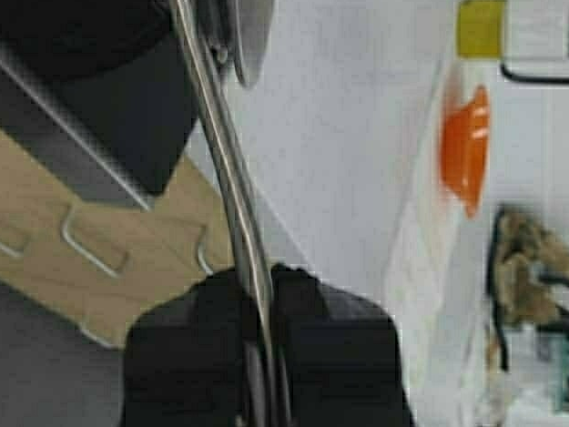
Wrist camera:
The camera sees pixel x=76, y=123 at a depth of 9.7in.
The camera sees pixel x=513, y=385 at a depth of 55.1in.
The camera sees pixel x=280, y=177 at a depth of 16.8in.
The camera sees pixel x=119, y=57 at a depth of 10.2in.
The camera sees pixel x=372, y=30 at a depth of 21.8in.
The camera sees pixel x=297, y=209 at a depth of 17.9in.
